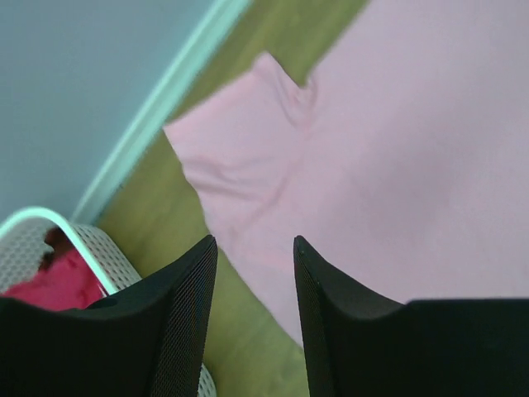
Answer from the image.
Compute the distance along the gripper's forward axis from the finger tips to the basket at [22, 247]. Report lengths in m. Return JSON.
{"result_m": 0.133}
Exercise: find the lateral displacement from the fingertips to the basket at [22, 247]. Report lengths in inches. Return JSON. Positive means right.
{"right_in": -12.0}
